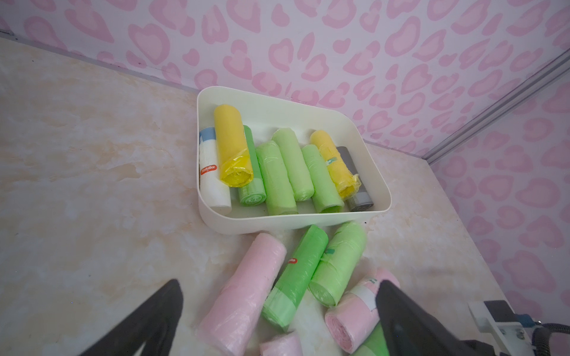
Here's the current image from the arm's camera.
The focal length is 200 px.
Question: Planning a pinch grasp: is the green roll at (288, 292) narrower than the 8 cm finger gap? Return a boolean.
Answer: True

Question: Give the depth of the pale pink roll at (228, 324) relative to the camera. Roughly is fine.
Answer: 22 cm

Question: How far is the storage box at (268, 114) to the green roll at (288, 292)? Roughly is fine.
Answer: 33 cm

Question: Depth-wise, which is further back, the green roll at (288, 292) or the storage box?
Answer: The storage box

